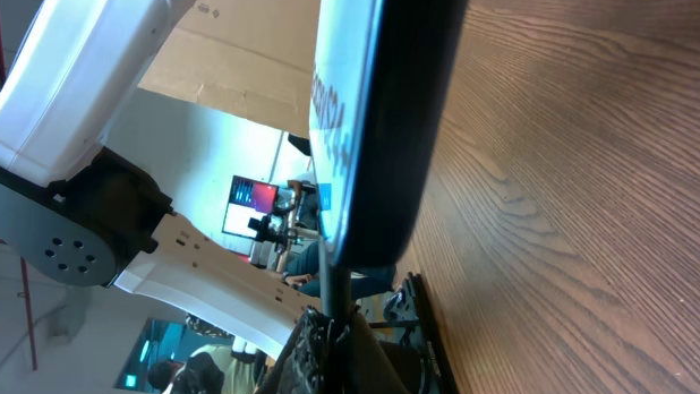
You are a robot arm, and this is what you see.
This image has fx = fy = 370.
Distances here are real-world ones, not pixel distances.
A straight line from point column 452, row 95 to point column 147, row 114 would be 3.57 meters long.
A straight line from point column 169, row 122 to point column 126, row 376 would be 2.55 meters long.
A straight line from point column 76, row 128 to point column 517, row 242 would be 0.38 meters long.
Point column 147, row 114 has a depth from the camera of 3.43 meters.
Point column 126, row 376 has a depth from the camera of 3.60 meters.
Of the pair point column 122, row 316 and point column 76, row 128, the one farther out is point column 122, row 316.
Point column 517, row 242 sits 0.37 meters from the camera.
